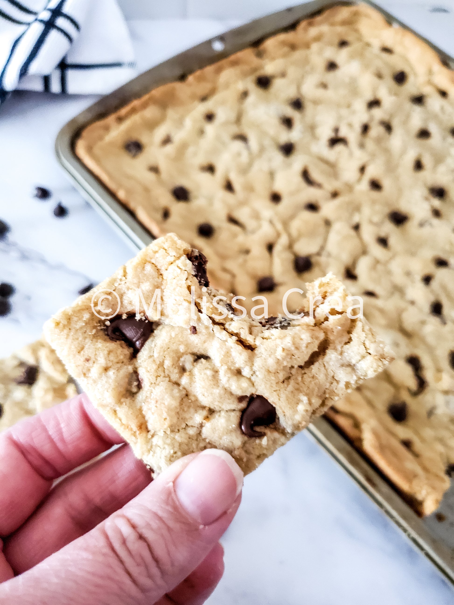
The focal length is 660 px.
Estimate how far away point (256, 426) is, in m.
0.140
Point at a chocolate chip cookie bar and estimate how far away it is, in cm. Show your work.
Location: (209, 359)
Endpoints: (47, 337), (378, 371)
Size in pixels = √((378 − 47)² + (371 − 337)²) = 333 px
Physical size ≈ 7.1 cm
Depth = focal length × physical size ÷ size in pixels = 660 × 7.1 ÷ 333 = 14.1 cm
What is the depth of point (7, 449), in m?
0.175
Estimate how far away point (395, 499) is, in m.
0.174
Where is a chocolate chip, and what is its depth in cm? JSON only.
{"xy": [257, 416], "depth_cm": 13.9}
